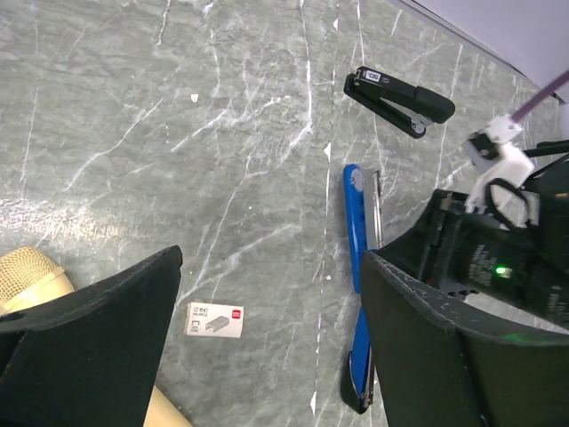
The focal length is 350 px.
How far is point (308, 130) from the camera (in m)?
0.444
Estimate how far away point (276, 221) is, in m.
0.402
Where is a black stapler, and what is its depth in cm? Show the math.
Position in the image: (410, 107)
Opposite edges: (347, 76), (441, 123)
Size in pixels = √((441 - 347)² + (123 - 76)²) = 105 px
Physical size ≈ 14.8 cm
Depth = focal length · physical size / size in pixels = 350 · 14.8 / 105 = 49.3 cm
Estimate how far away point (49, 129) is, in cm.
31.3
